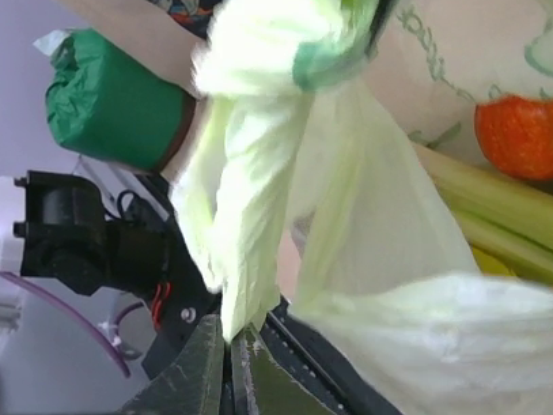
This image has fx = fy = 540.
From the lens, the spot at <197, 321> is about 17.7 inches away.
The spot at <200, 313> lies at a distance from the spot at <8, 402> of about 16.6 inches.
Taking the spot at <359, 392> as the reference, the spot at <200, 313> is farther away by 4.5 inches.
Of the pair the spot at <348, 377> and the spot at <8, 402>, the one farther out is the spot at <8, 402>.
